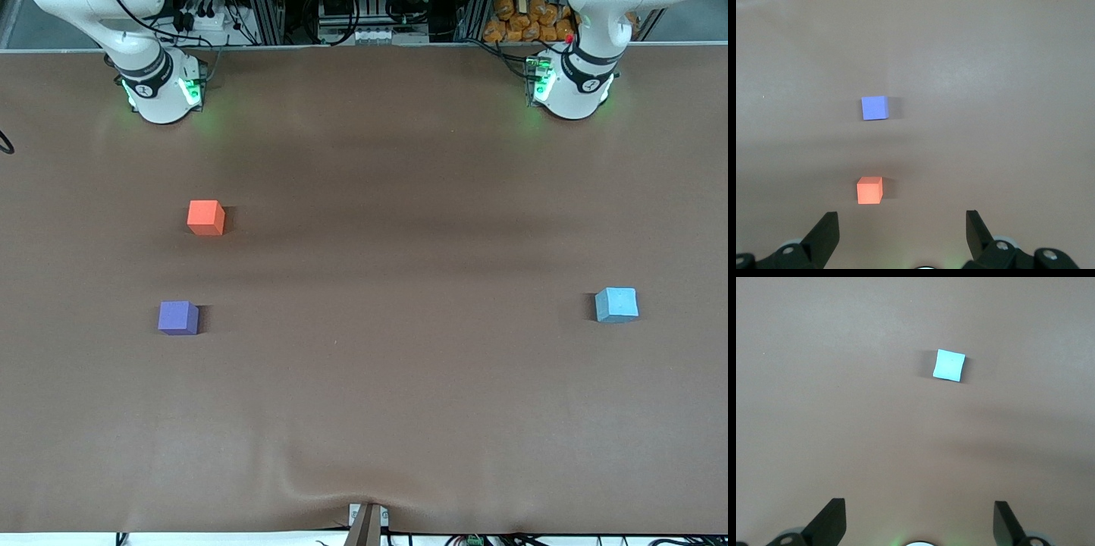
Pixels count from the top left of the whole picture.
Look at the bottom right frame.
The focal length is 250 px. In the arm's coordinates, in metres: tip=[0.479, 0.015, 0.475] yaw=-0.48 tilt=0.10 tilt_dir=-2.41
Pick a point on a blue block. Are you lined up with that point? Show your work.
Blue block: pixel (950, 366)
Going straight down, the gripper lands at: (938, 410)
Offset right in the image: about 0.029 m
Offset up in the image: about 0.105 m
Image right, in the arm's axes = (cos(yaw), sin(yaw)) = (cos(-0.48), sin(-0.48)) = (0.887, -0.462)
Image up, in the arm's axes = (-sin(yaw), cos(yaw)) = (0.462, 0.887)
Move = offset right * image right + offset up * image up = 0.029 * (0.887, -0.462) + 0.105 * (0.462, 0.887) = (0.074, 0.080) m
Goal = tip + move = (0.479, 0.015) + (0.074, 0.080) = (0.553, 0.095) m
Distance to move = sqrt(0.074^2 + 0.080^2) = 0.109 m
Lined up (within 0.02 m)? 0.109 >= 0.02, so no
